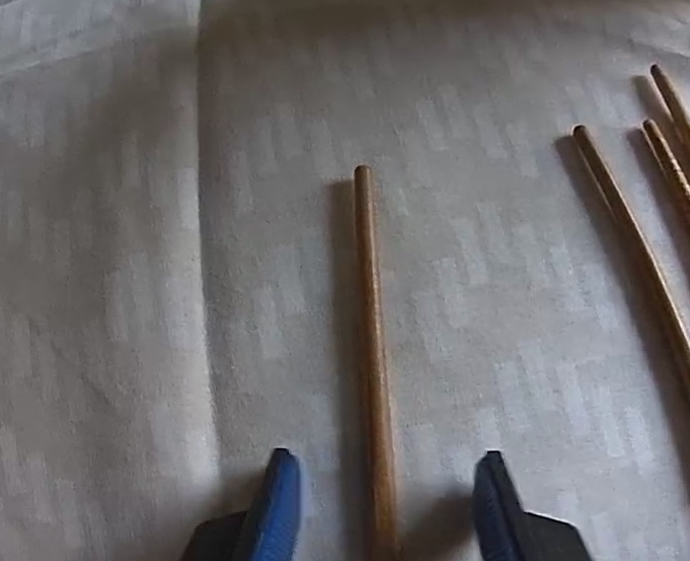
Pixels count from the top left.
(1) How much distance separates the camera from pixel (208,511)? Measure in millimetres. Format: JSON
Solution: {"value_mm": 125}
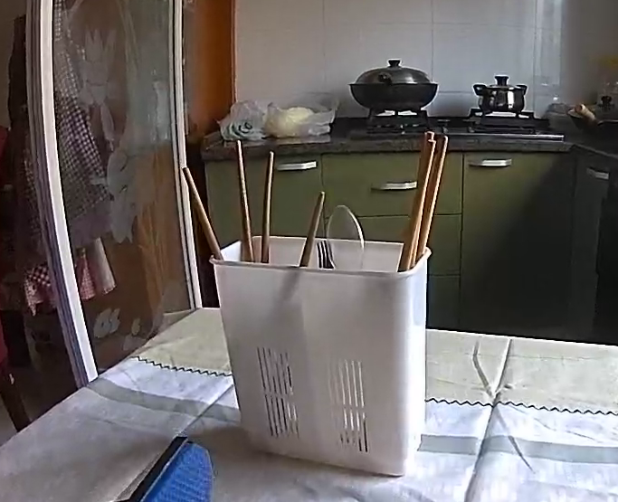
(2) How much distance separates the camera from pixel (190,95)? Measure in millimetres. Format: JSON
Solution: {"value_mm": 1835}
